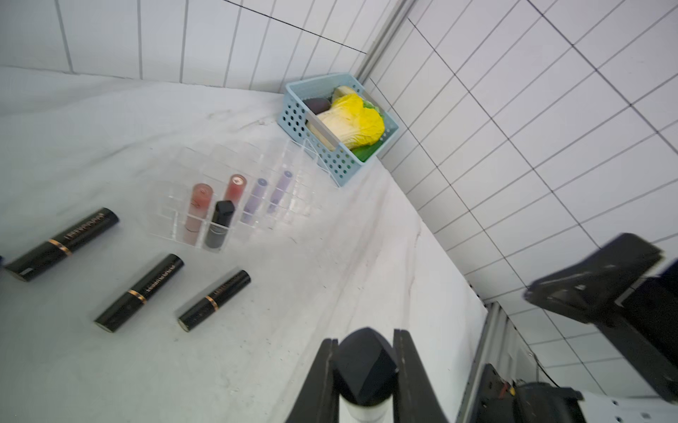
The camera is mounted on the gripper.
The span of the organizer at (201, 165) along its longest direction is 0.311 meters.
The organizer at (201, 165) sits 0.355 meters from the camera.
